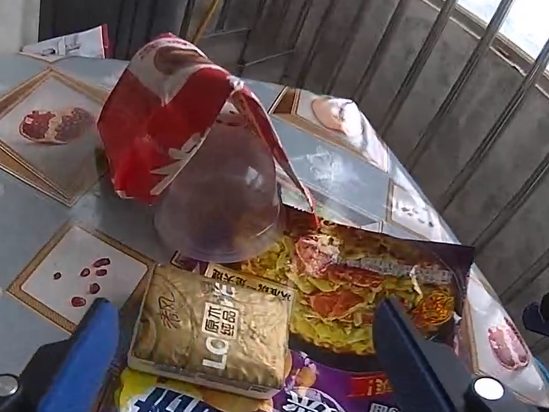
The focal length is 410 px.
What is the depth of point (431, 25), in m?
0.978
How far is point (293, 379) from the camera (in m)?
0.207
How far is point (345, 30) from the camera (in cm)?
128.7
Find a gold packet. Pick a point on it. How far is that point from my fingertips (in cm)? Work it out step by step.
Where the fingertips would meet: at (239, 308), depth: about 13.1 cm
Gold packet: at (201, 330), depth: about 18.4 cm
Forward = object depth - fingertip depth = 18.4 - 13.1 = 5.3 cm
Right of the fingertips: about -1.8 cm
Down from the fingertips: about 2.5 cm
Distance = sqrt(forward^2 + right^2 + down^2) = sqrt(5.3^2 + (-1.8)^2 + 2.5^2) = 6.1 cm
